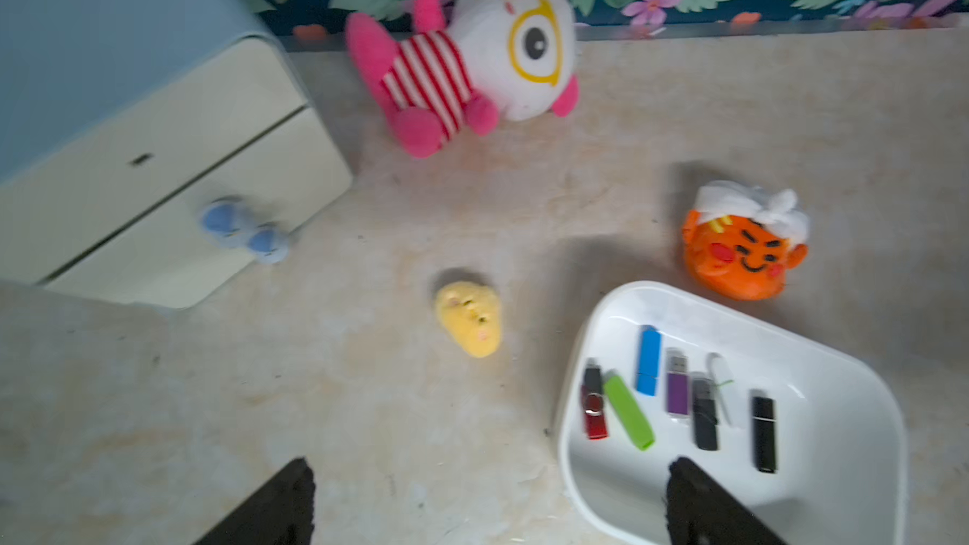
Please say distance from gripper finger tip until the box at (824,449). (Unit: cm)

33.2 cm

